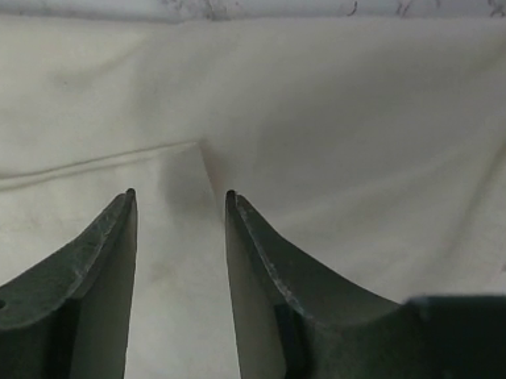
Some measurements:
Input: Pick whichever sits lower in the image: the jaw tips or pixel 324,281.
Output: Pixel 324,281.
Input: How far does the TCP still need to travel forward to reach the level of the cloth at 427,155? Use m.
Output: Approx. 0.012 meters.
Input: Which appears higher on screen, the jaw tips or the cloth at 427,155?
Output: The cloth at 427,155.
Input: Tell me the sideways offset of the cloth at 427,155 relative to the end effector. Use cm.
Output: 7.3 centimeters right.
